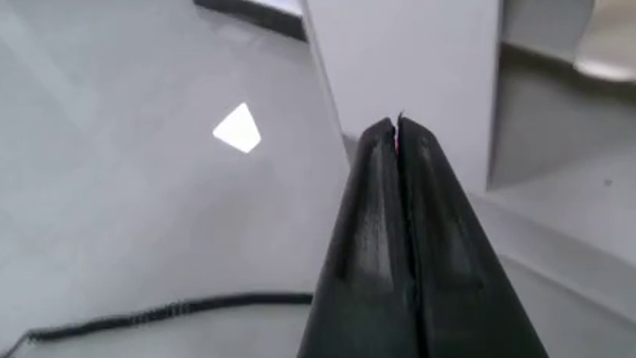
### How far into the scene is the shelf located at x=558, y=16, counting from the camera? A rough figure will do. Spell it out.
twenty-four inches

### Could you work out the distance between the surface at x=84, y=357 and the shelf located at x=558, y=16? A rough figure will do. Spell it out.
forty inches

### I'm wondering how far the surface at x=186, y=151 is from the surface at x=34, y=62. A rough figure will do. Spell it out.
twenty-nine inches

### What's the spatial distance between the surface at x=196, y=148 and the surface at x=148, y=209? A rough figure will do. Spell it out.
seven inches

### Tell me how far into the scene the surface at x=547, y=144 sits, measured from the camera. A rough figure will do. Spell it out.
thirty-two inches

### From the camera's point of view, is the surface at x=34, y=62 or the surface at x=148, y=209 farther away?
the surface at x=34, y=62

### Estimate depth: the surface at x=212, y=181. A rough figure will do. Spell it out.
forty-seven inches

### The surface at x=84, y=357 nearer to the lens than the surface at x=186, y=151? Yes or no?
yes

